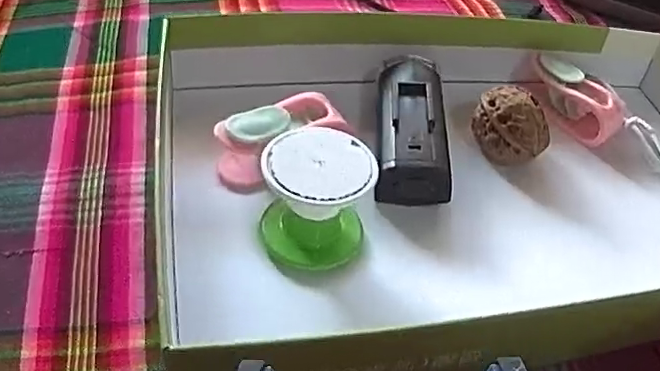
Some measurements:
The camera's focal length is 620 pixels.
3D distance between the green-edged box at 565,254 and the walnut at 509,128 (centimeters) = 5.2
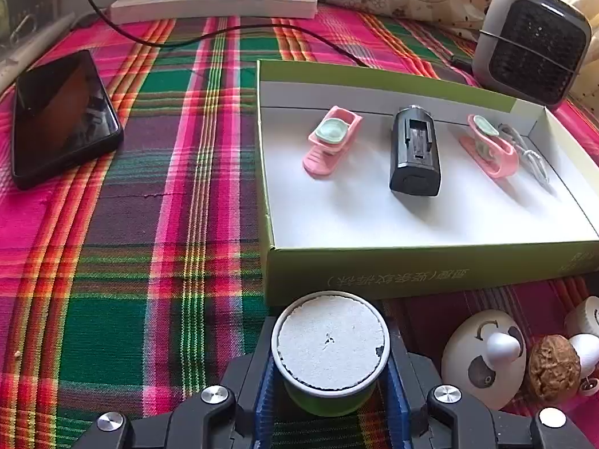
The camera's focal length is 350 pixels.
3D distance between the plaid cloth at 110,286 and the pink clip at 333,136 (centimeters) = 12.6
